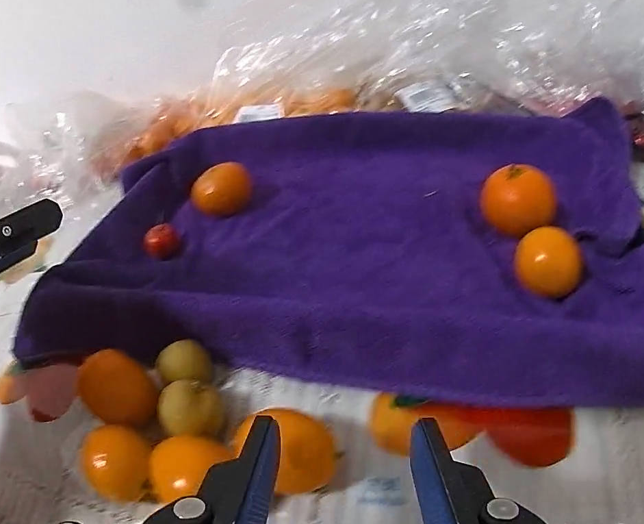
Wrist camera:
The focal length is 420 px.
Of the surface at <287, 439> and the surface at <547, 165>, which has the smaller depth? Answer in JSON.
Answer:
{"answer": "surface at <287, 439>"}
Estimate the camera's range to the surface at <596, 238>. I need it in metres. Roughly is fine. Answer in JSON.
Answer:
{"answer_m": 0.18}
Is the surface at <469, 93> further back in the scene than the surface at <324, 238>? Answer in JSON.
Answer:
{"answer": true}
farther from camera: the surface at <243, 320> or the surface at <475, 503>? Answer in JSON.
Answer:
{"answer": "surface at <243, 320>"}
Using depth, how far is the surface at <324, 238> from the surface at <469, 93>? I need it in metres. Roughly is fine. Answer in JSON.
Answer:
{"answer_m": 0.18}
